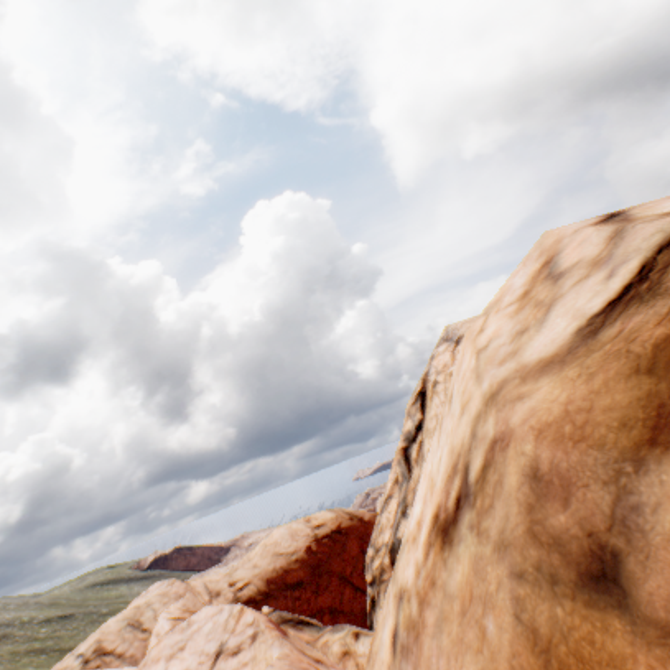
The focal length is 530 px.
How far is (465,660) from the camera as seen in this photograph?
2.18 metres

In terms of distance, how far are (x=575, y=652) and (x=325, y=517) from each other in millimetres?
30816

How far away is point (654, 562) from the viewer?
4.98ft

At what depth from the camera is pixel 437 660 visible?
246 centimetres

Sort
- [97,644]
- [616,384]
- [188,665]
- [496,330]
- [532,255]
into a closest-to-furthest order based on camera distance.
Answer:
[616,384] → [496,330] → [532,255] → [188,665] → [97,644]

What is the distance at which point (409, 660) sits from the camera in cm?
283

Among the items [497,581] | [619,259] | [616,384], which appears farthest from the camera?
[619,259]

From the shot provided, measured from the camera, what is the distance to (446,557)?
247 cm

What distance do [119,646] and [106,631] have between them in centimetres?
152

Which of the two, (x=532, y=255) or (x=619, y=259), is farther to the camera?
(x=532, y=255)

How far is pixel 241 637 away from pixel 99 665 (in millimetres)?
12005

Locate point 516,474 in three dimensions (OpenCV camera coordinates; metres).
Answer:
(0.58, 0.44, 1.91)

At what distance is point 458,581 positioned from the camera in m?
2.31

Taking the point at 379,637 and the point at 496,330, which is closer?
the point at 496,330

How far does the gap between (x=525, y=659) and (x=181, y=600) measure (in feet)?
98.0

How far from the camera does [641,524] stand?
5.07 ft

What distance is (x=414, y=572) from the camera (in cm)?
301

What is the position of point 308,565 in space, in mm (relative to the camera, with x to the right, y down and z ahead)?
(-1595, 11298, 28318)

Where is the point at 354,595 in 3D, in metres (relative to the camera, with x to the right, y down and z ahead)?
(0.67, 12.48, 28.22)

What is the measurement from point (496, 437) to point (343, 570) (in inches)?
1131

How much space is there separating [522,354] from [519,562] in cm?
78

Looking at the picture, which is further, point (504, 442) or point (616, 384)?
point (504, 442)

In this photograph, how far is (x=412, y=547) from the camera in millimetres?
3201
